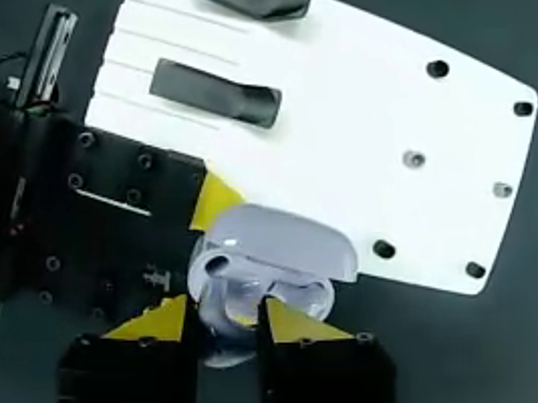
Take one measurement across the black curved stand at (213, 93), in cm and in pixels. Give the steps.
Real size ≈ 6.8 cm
Edge pixels: (152, 77), (276, 111)
Size in pixels = √((276 − 152)² + (111 − 77)²) = 129 px
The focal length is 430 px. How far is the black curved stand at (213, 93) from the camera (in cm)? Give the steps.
Depth = focal length × real size ÷ size in pixels = 430 × 6.8 ÷ 129 = 22.7 cm
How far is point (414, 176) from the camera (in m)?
0.26
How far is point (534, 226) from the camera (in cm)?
27.0
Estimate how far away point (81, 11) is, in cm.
25.1
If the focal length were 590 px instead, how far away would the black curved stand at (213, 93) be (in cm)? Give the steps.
Depth = focal length × real size ÷ size in pixels = 590 × 6.8 ÷ 129 = 31.1 cm
